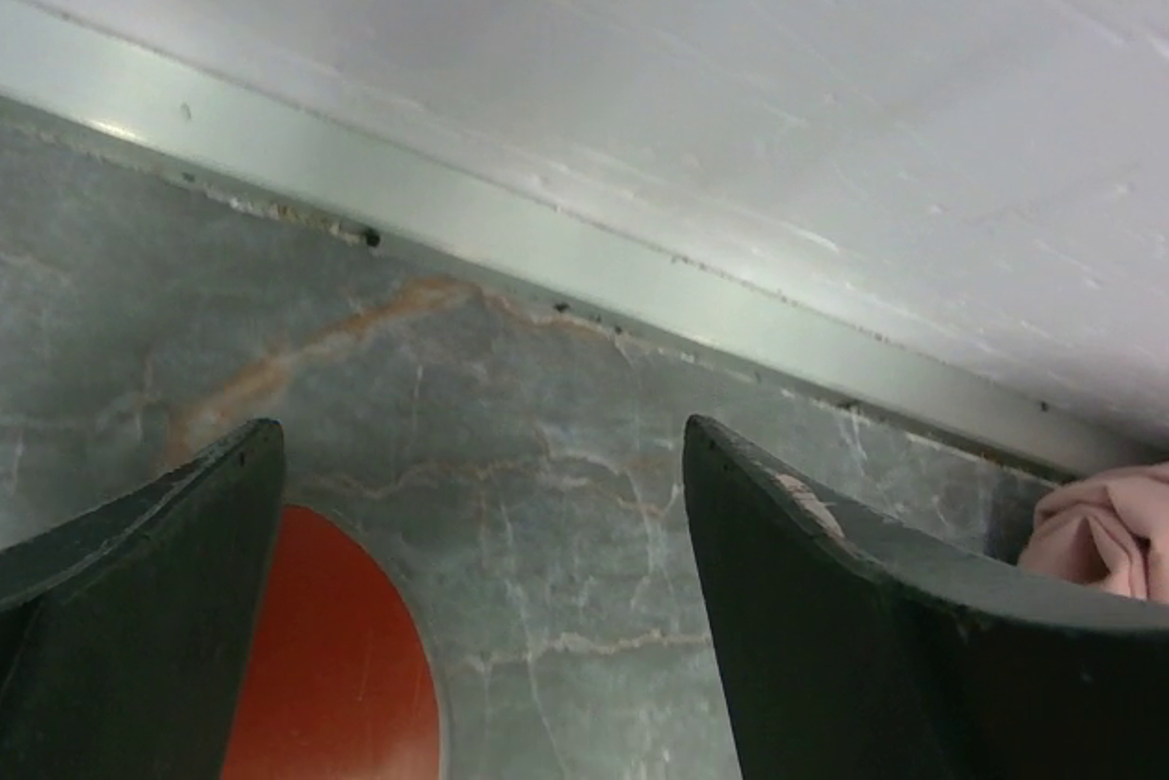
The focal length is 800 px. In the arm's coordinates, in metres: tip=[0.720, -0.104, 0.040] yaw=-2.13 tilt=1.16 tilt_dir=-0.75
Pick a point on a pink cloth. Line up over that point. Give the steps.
Pink cloth: at (1143, 530)
Where the gripper would land: (441, 448)
Gap right in the picture ≈ 0.164 m
Gap up in the picture ≈ -0.017 m
Picture right, in the arm's axes = (cos(yaw), sin(yaw)) = (cos(-2.13), sin(-2.13)) = (-0.531, -0.848)
Picture up, in the arm's axes = (-sin(yaw), cos(yaw)) = (0.848, -0.531)
Move = gap right × picture right + gap up × picture up = 0.164 × (-0.531, -0.848) + (-0.017) × (0.848, -0.531) = (-0.102, -0.130) m
New position = tip + move = (0.720, -0.104) + (-0.102, -0.130) = (0.618, -0.234) m
Distance to move = √((-0.102)² + (-0.130)²) = 0.165 m
Lined up to begin with (within 0.02 m)? 0.165 ≥ 0.02, so no
